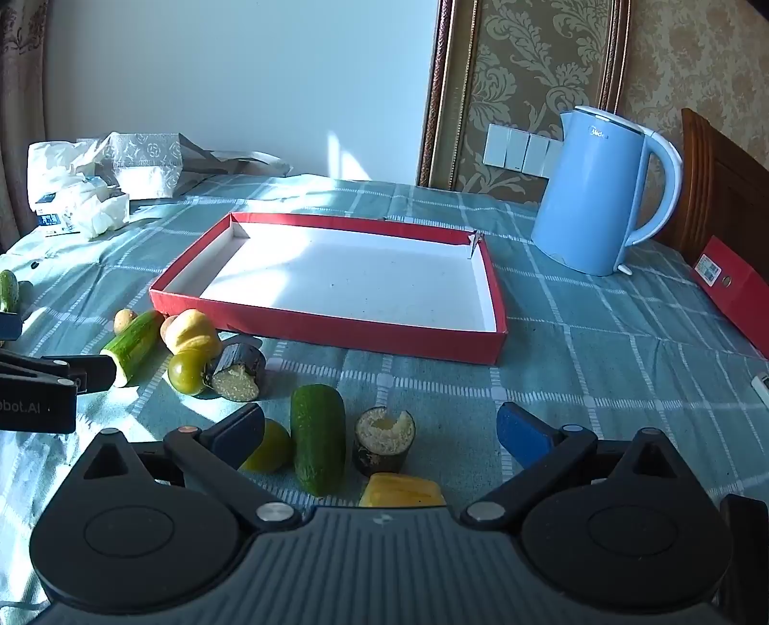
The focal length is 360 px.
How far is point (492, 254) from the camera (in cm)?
46.2
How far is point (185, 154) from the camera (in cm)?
51.9
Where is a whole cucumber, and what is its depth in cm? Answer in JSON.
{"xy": [316, 404], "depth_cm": 21.1}
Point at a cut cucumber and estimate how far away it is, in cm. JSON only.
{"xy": [140, 337], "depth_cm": 24.6}
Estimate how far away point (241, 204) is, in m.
0.519
